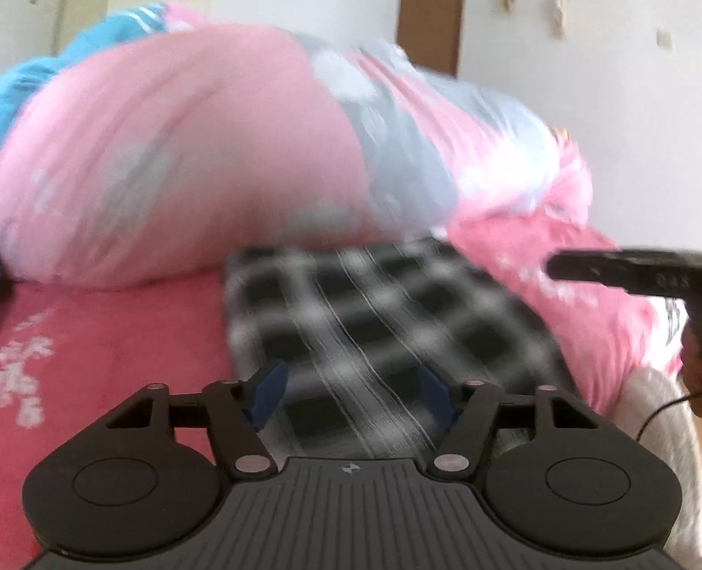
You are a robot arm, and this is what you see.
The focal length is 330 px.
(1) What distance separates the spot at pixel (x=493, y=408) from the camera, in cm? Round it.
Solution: It's roughly 8 centimeters from the lens.
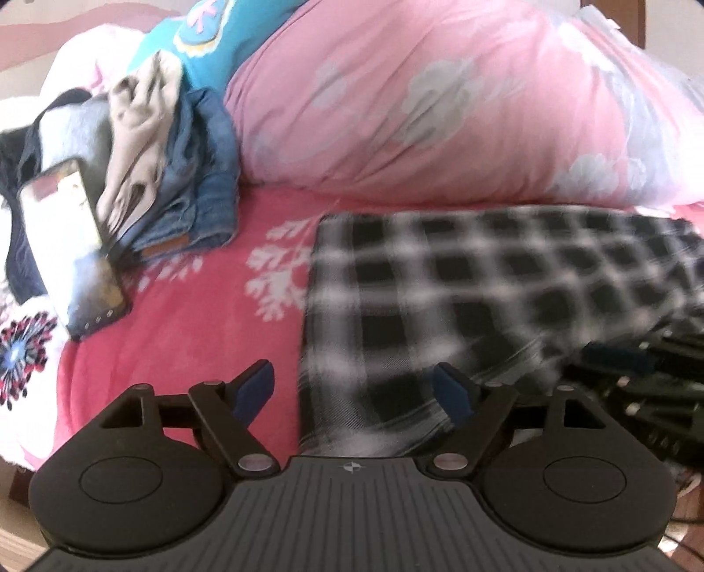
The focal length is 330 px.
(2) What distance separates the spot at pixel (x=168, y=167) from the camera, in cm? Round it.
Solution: It's roughly 24 centimeters from the lens.
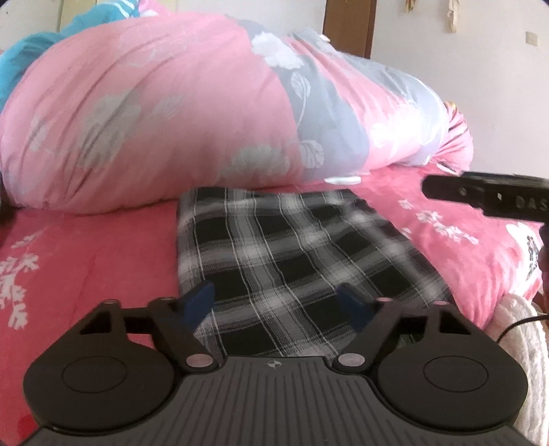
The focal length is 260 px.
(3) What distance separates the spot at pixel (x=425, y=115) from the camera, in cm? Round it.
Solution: It's roughly 50 centimeters from the lens.
